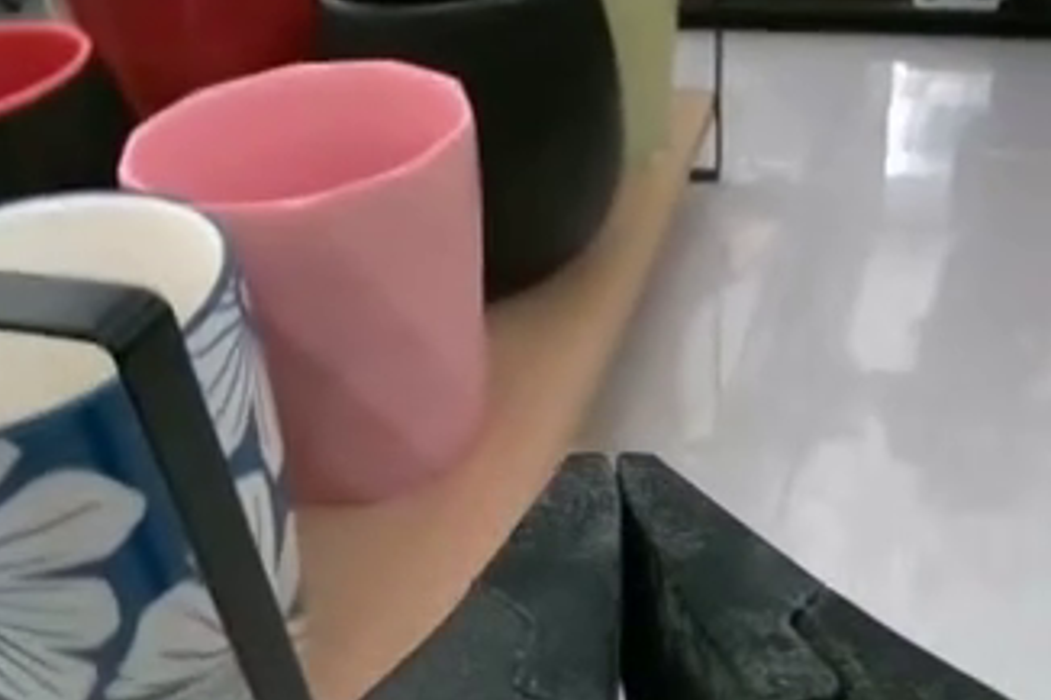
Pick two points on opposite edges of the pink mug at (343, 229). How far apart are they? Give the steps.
Real size: about 12.2 cm
Edges: (258, 76), (467, 450)
Size in the image = sqrt((467 - 258)^2 + (450 - 76)^2) = 428 px
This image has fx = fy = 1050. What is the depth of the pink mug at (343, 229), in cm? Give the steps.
Distance from the camera = focal length * real size / size in the image = 1050 * 12.2 / 428 = 29.9 cm
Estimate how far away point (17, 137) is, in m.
0.275
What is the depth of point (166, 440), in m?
0.133
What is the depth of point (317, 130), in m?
0.300
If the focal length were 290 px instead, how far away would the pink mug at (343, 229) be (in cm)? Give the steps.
Distance from the camera = focal length * real size / size in the image = 290 * 12.2 / 428 = 8.3 cm
